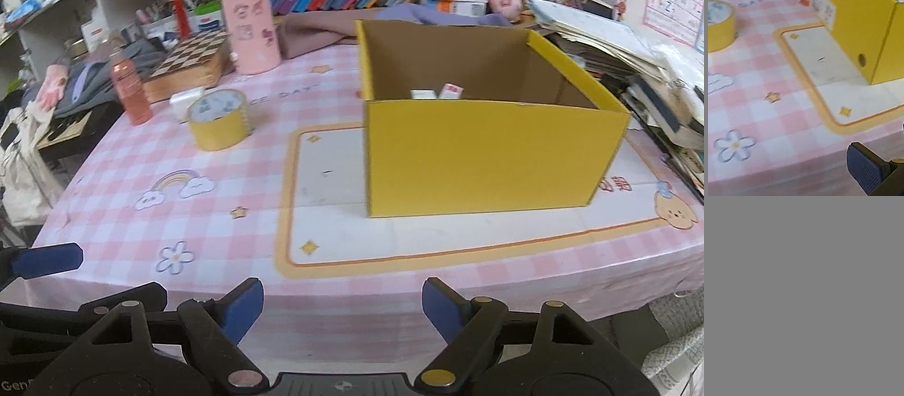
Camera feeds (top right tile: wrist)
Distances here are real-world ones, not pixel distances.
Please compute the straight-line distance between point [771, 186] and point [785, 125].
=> 0.067 metres
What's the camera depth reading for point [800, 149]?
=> 0.266 metres
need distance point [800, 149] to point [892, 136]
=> 0.108 metres
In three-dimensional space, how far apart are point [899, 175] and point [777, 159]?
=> 0.178 metres
